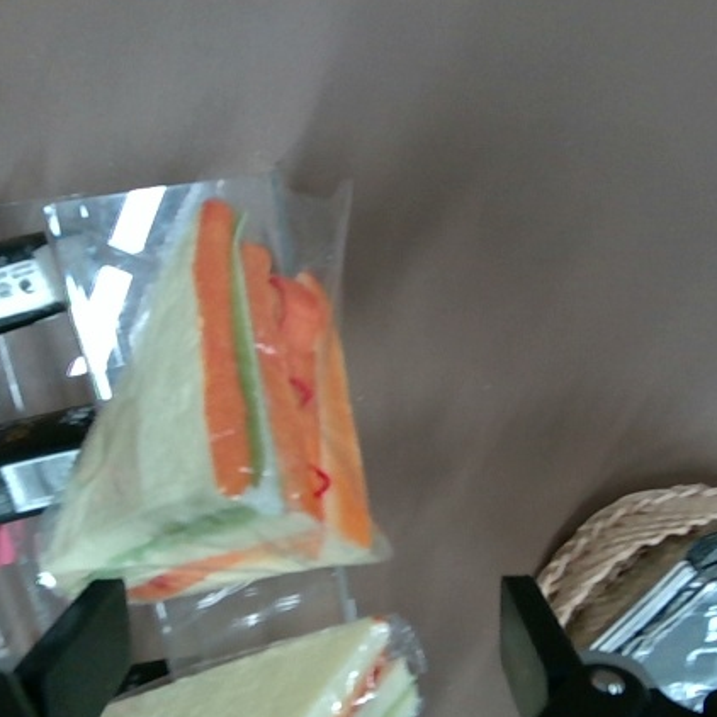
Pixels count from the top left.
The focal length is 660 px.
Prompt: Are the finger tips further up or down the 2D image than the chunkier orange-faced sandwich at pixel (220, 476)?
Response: down

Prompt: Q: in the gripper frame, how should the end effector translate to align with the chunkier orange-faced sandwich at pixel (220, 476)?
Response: left: 2.0 centimetres, up: 3.1 centimetres

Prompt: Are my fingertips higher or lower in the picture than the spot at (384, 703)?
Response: higher

